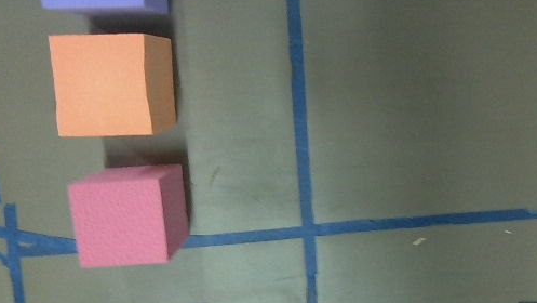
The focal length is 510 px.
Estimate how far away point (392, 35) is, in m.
0.368
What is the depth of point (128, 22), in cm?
36.1
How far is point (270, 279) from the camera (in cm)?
41.2
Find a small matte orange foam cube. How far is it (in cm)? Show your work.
Location: (112, 78)
Endpoints: (54, 86), (172, 82)
Apparent span = √((172 - 54)² + (86 - 82)²) = 118 px
True span ≈ 7.6 cm
Depth = focal length · true span / apparent span = 510 · 7.6 / 118 = 32.8 cm
